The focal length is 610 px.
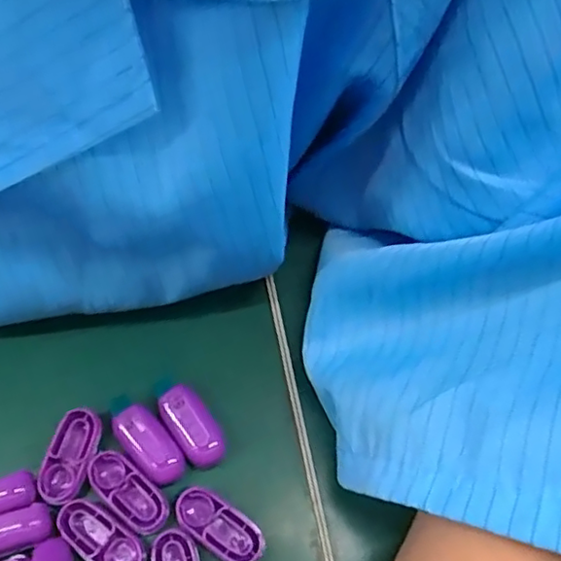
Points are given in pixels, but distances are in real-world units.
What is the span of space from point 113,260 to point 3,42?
3.19 inches

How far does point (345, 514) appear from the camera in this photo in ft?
0.709

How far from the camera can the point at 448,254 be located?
19.0 centimetres

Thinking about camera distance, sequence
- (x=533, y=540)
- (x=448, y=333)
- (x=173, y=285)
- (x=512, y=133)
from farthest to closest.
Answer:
1. (x=173, y=285)
2. (x=448, y=333)
3. (x=512, y=133)
4. (x=533, y=540)

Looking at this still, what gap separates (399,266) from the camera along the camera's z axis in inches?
7.76

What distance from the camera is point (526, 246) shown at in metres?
0.187

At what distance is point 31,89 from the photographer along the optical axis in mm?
157

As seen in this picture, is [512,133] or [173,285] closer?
[512,133]

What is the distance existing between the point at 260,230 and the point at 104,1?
0.258 feet

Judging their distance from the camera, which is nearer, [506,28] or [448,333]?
[506,28]

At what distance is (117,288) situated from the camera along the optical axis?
22.1 cm

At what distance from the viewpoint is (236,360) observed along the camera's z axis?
0.844ft

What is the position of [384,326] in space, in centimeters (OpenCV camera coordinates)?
(3.6, 1.6, 21.4)

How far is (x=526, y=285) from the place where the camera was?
0.631 feet

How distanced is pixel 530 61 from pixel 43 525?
208 millimetres

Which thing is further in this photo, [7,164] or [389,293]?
[389,293]

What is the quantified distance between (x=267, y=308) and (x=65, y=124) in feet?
0.389

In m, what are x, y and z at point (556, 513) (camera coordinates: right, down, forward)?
(0.067, 0.057, 0.149)

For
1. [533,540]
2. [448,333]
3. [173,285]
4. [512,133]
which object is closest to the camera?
[533,540]

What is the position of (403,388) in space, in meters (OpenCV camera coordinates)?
(0.038, 0.034, 0.189)

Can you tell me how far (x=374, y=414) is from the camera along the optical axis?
187mm

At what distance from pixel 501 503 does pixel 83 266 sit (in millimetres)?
152

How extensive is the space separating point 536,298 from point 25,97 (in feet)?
0.516
